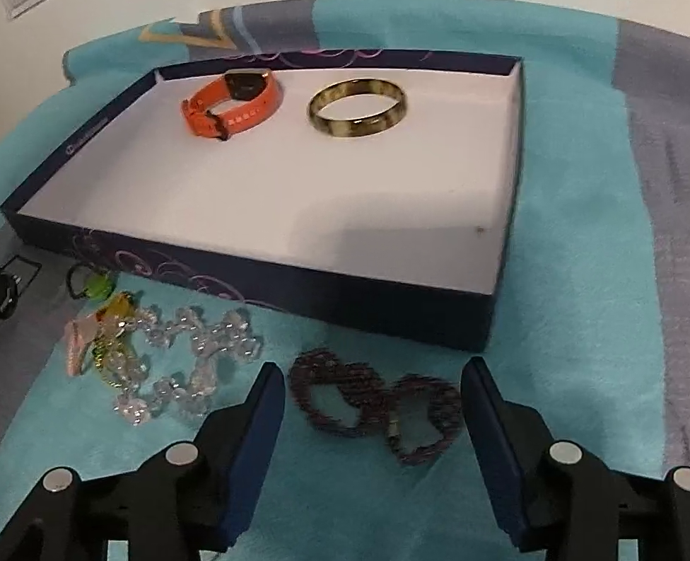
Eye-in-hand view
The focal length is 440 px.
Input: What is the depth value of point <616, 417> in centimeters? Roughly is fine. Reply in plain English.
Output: Point <616, 417> sits about 12 cm away.
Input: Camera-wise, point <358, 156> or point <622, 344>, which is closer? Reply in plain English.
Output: Should be point <622, 344>.
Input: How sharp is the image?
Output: It is somewhat soft and grainy, with little fine detail visible.
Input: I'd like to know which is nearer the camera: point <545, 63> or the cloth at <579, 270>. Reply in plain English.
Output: That's the cloth at <579, 270>.
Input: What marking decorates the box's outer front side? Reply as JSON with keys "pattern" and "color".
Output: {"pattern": "swirls", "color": "pink-purple"}
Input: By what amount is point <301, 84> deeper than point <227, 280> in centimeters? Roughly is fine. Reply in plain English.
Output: Roughly 12 cm.
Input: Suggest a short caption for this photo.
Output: A robot gripper reaches toward a dark beaded item beside an open box holding a watch and a bangle.
